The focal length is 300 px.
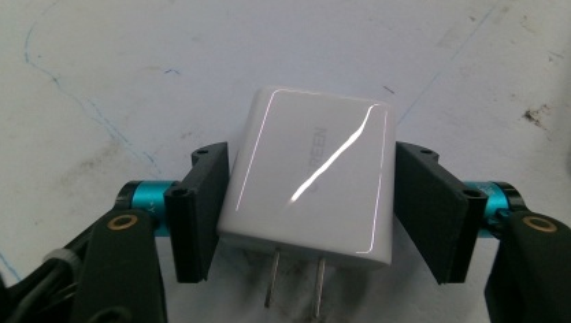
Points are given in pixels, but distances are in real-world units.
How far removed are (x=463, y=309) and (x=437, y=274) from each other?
0.102 feet

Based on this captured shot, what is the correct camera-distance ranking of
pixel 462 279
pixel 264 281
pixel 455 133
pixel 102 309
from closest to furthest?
pixel 102 309
pixel 462 279
pixel 264 281
pixel 455 133

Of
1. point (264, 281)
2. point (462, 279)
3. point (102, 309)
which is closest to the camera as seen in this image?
point (102, 309)

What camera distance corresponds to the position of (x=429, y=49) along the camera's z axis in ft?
0.45

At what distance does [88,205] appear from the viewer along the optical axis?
0.348ft

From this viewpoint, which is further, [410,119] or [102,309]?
[410,119]

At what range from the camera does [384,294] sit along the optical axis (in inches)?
3.67

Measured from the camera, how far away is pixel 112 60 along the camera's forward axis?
0.14 meters

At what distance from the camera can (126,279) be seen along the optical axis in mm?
49

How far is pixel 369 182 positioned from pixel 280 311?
49 mm

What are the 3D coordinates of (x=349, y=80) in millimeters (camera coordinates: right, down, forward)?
(28, -36, 130)

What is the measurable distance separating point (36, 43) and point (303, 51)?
129mm

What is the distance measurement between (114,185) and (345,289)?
0.09m

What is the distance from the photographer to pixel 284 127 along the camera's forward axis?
8.5 cm

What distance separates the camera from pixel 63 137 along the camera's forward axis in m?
0.12

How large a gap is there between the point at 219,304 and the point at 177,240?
37mm

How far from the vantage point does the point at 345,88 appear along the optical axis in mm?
128

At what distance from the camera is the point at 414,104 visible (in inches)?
4.87

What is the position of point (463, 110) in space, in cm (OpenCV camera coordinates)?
(7.4, -2.1, 12.2)

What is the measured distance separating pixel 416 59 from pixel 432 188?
0.08 metres

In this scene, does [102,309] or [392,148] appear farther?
[392,148]

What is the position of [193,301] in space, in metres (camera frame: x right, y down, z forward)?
(-0.029, 0.044, 0.093)

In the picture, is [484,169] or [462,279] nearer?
[462,279]
